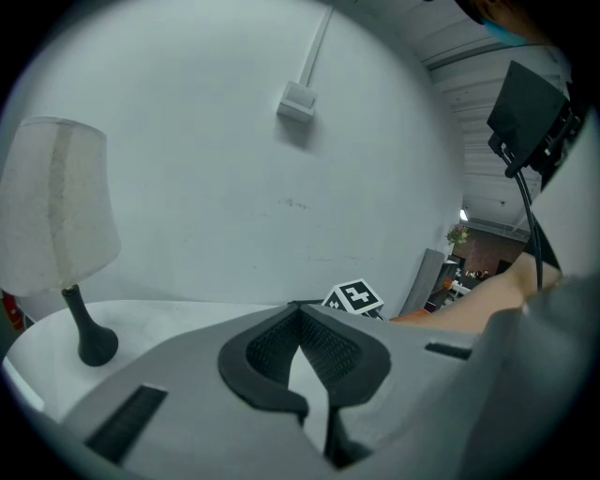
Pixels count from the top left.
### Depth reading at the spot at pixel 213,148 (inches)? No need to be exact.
About 10 in

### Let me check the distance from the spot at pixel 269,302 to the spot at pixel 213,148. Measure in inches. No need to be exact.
About 18 in

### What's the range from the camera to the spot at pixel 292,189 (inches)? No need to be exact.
About 14 in

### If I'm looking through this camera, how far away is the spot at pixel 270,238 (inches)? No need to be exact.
About 15 in

